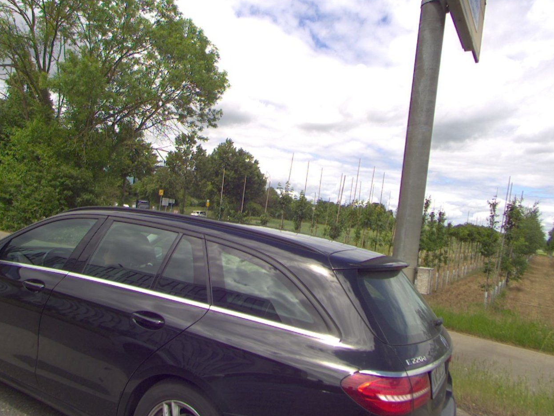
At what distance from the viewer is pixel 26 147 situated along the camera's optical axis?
1779cm

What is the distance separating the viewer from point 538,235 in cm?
3139

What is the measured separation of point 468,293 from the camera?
67.3 feet

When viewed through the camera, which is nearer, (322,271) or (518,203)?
(322,271)

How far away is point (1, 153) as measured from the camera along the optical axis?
18907 millimetres

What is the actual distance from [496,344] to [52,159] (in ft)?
57.7

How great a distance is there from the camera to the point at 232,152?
59972 mm

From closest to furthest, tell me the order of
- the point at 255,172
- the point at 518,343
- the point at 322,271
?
the point at 322,271
the point at 518,343
the point at 255,172

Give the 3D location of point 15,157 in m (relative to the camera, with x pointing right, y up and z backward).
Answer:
(-12.99, 2.41, -21.21)

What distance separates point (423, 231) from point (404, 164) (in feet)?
2.69

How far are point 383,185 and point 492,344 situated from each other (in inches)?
420

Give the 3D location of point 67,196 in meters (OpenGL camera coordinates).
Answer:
(-8.56, 0.44, -17.47)

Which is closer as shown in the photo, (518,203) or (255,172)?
(518,203)

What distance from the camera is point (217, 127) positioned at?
26.6 m

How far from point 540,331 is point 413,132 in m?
7.74

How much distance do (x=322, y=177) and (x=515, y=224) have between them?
9.13 m

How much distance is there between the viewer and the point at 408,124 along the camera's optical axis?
5.46m

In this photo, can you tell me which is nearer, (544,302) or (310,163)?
(310,163)

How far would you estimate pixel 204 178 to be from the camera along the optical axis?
52563 millimetres

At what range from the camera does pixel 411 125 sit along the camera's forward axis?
5453mm

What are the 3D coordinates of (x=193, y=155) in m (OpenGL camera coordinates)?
(-9.83, 5.86, -51.16)

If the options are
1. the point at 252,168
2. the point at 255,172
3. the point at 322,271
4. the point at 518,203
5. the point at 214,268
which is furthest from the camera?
the point at 255,172

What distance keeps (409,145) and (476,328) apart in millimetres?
7040
